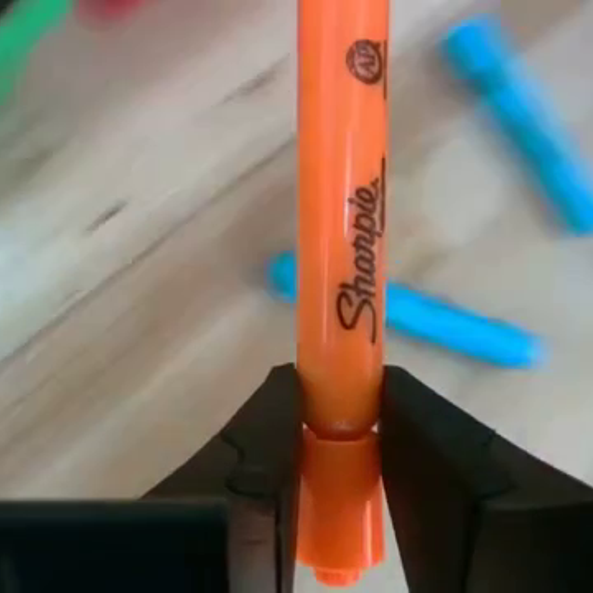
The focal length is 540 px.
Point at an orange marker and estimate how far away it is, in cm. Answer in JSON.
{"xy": [343, 27], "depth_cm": 9.2}
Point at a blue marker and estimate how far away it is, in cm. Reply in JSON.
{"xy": [485, 65], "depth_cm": 23.4}
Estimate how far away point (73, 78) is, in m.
0.170
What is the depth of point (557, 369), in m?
0.251
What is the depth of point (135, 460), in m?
0.167
